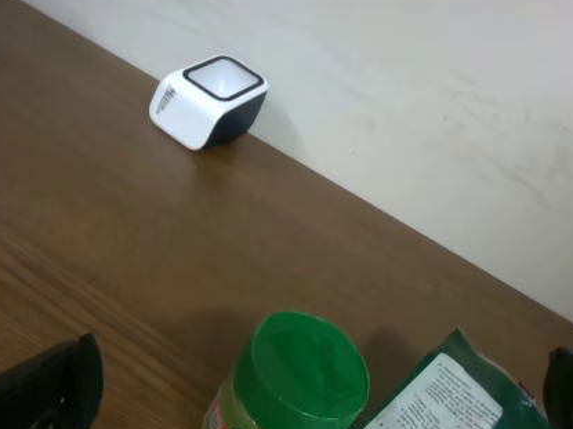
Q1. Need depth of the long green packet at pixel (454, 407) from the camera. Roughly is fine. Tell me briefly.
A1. Its depth is about 27 centimeters.

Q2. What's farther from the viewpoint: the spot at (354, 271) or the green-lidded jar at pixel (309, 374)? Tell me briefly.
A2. The spot at (354, 271) lies farther out.

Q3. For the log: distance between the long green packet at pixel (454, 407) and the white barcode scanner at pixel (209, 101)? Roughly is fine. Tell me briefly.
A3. Estimated: 40 centimeters.

